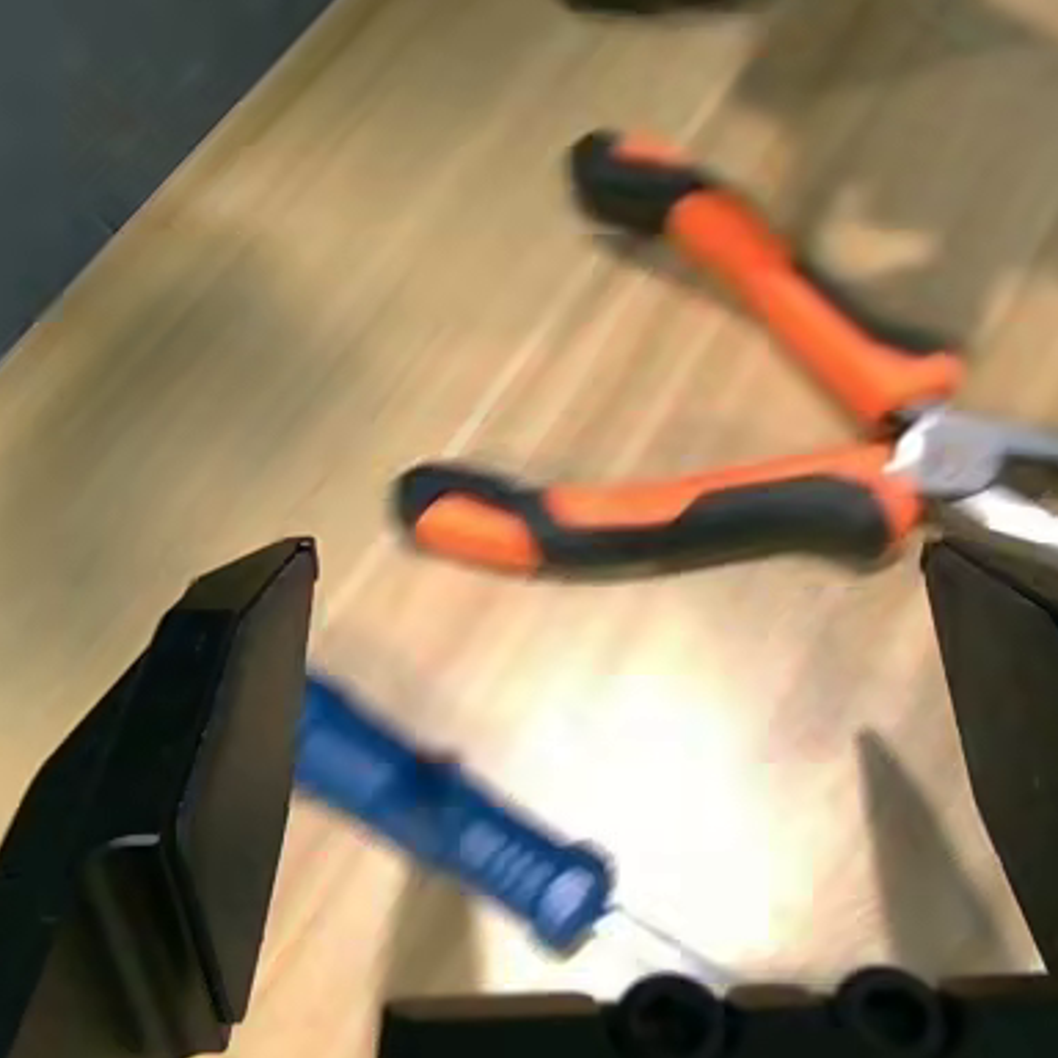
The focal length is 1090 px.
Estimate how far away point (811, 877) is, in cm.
19.6
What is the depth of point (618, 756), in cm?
20.8
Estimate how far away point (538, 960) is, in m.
0.195
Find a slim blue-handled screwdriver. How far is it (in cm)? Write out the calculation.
Location: (450, 822)
Edge pixels: (473, 895), (526, 814)
Size in pixels = √((526 - 473)² + (895 - 814)²) = 97 px
True size ≈ 1.7 cm
Depth = focal length × true size / size in pixels = 1090 × 1.7 / 97 = 19.1 cm
